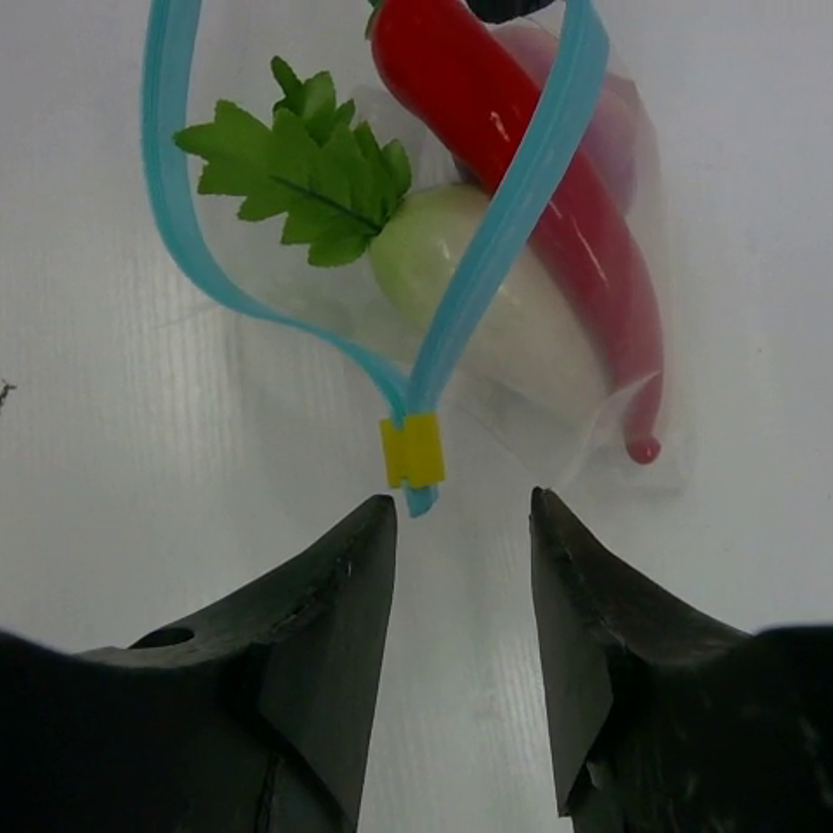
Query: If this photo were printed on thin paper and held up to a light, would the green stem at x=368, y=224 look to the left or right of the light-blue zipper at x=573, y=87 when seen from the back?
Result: right
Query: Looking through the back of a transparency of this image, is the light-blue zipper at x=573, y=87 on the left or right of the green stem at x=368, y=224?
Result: left
